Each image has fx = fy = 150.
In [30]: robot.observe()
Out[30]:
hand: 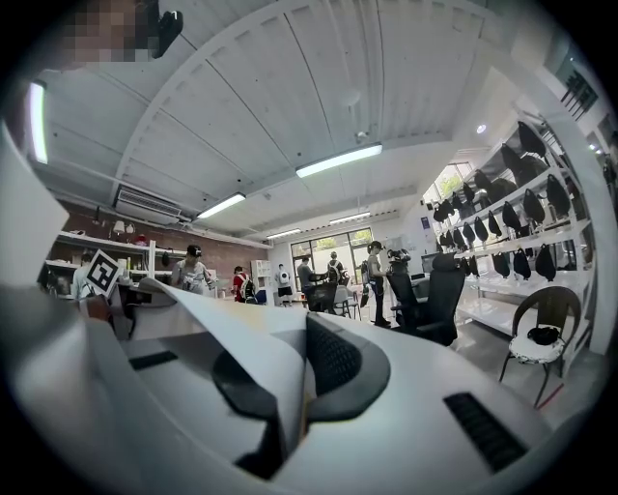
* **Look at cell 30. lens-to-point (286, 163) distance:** 2.15 meters.
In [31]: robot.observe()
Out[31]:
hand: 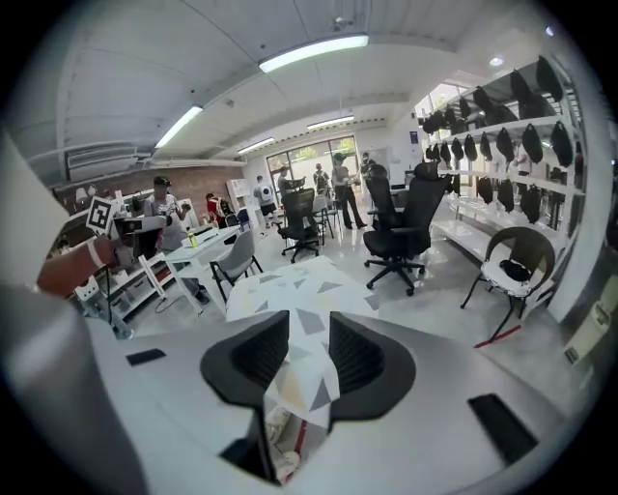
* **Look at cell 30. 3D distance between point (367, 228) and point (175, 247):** 5.71 meters.
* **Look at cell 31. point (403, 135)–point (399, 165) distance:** 1.07 meters.
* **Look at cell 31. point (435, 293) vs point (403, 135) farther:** Point (403, 135).
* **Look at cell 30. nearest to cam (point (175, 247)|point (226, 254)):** Point (175, 247).
